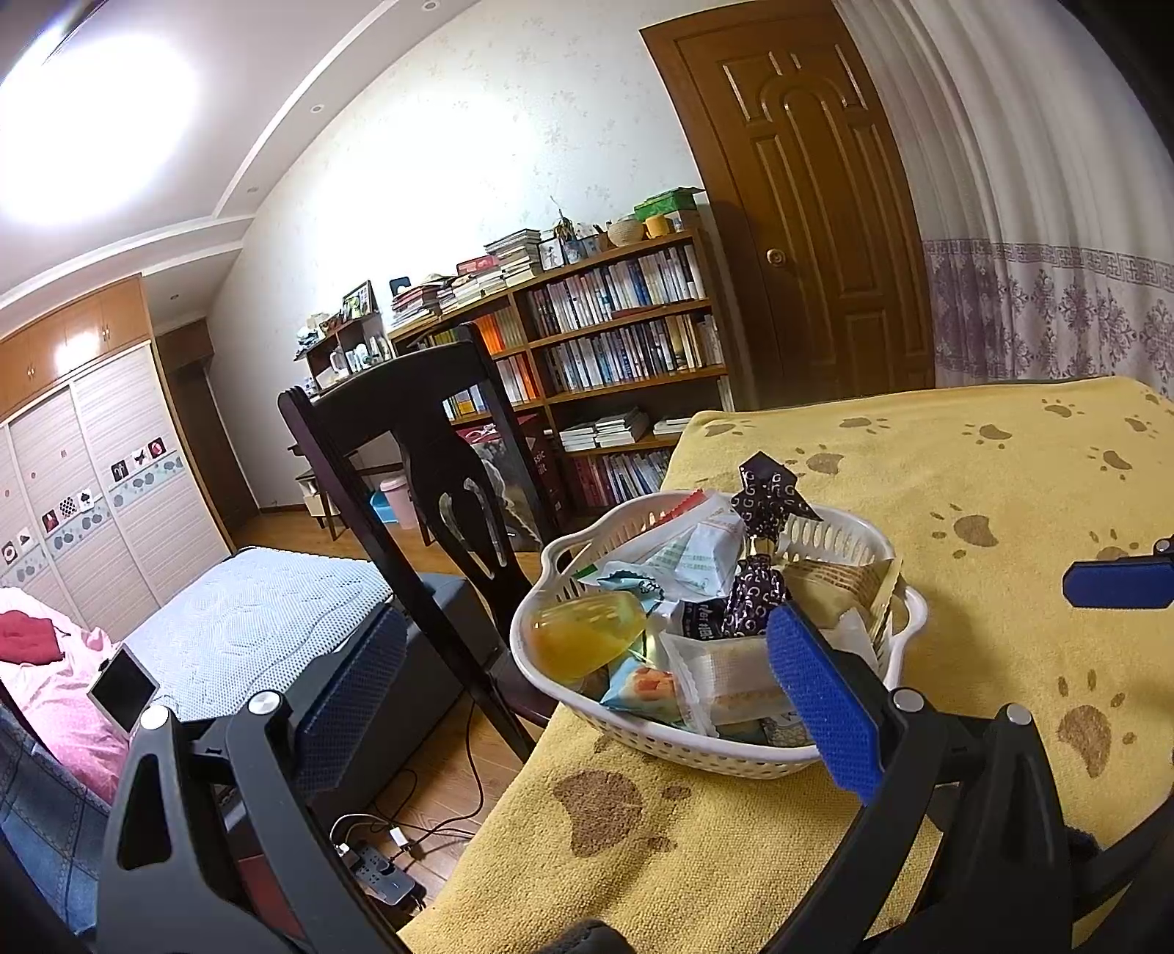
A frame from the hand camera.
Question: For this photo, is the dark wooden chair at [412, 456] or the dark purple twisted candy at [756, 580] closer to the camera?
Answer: The dark purple twisted candy.

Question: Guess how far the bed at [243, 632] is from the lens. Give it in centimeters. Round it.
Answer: 111 centimeters.

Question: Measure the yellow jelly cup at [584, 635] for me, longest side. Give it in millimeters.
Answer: 52 millimeters.

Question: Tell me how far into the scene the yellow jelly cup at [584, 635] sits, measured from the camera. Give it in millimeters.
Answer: 182 millimeters.

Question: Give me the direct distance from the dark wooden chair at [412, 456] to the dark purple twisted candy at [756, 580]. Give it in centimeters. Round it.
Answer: 59 centimeters.

